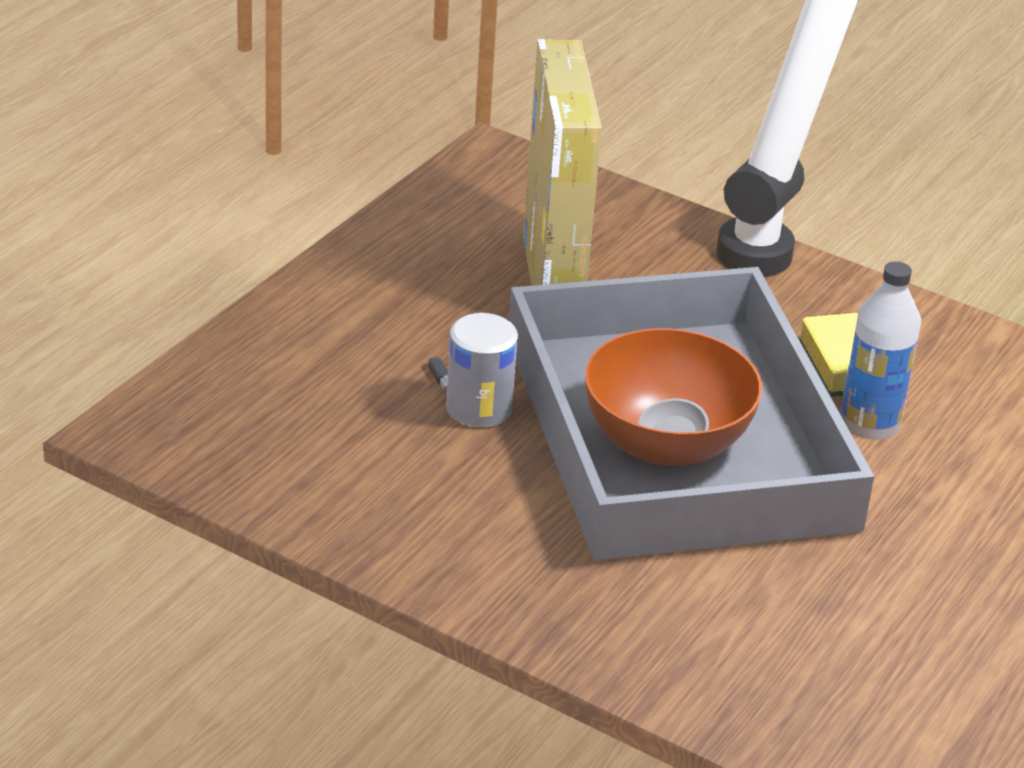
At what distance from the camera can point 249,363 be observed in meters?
2.76

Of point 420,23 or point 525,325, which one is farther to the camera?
point 420,23

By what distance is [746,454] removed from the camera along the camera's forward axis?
2.67 m

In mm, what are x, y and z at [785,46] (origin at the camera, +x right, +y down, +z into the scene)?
(536, -662, 4727)

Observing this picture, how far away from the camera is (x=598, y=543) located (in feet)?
8.22

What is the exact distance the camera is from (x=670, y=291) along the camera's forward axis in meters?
2.83

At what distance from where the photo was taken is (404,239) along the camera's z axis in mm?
2988

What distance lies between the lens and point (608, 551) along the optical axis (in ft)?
8.25

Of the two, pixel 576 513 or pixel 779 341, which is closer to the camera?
pixel 576 513

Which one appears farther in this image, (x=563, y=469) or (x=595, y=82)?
(x=595, y=82)

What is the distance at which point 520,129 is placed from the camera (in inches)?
173.59

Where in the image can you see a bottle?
(882, 357)

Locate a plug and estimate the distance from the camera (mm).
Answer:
[439,371], 2748 mm

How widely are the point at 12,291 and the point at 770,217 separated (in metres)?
1.50

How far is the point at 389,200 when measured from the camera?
3.06 meters

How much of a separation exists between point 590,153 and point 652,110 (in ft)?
5.96

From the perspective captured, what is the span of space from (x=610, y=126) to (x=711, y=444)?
1.93m

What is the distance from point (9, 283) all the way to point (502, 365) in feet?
4.98

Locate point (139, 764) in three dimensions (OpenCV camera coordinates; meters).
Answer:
(-0.475, 0.485, 3.072)
